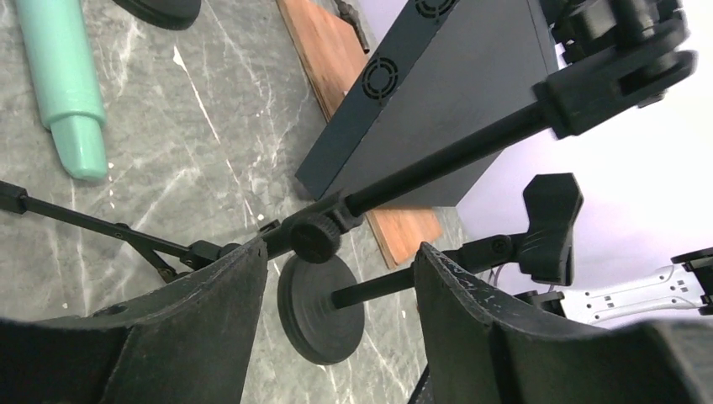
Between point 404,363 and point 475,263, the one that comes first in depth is point 475,263.
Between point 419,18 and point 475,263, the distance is 21 cm.
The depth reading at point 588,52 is 11 cm.
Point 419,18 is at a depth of 30 cm.
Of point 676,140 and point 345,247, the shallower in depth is point 345,247.
